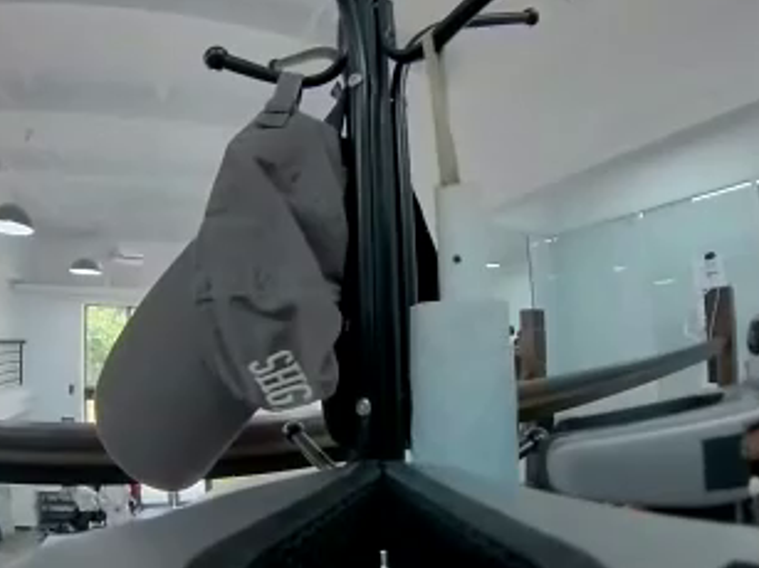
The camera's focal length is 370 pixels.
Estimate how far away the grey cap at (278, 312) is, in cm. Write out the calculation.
Physical size ≈ 9.8 cm
Edge pixels: (178, 254), (334, 345)
Size in pixels = √((334 − 178)² + (345 − 254)²) = 181 px
Distance from the camera = focal length × physical size ÷ size in pixels = 370 × 9.8 ÷ 181 = 20.0 cm
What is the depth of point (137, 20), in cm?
243.4
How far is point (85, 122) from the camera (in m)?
3.267
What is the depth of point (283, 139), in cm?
22.2
